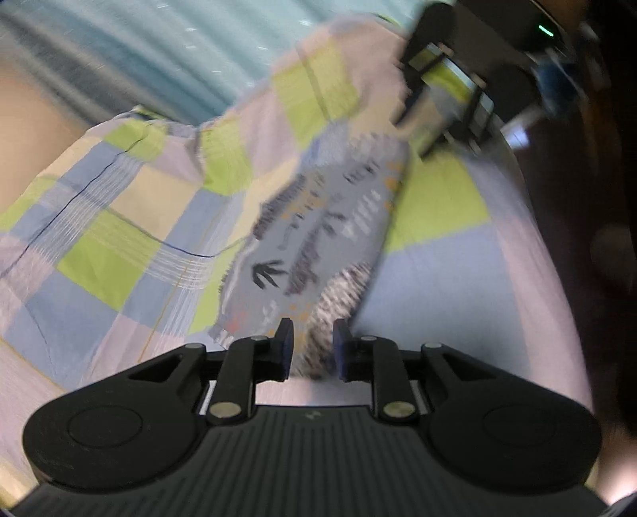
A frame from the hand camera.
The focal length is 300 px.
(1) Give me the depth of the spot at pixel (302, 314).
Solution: ~23.1 centimetres.
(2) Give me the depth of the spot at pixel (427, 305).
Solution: ~18.0 centimetres.
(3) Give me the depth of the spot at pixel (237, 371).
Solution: ~8.3 centimetres.
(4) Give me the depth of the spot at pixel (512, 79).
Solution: ~15.5 centimetres.
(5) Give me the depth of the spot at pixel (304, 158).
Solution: ~48.3 centimetres.
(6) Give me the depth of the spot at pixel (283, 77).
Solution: ~49.3 centimetres.
